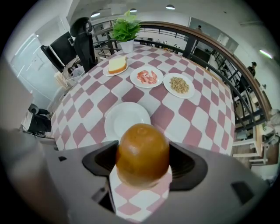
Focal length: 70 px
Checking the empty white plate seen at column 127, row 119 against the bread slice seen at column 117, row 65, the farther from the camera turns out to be the bread slice.
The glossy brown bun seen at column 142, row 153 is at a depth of 2.3 inches.
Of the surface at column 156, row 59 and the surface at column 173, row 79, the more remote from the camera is the surface at column 156, row 59.
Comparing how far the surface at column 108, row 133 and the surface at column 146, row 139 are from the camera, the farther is the surface at column 108, row 133.
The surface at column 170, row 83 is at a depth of 10.7 inches.
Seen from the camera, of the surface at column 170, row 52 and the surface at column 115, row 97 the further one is the surface at column 170, row 52.
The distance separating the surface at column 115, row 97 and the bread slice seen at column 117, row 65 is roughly 7.6 inches.
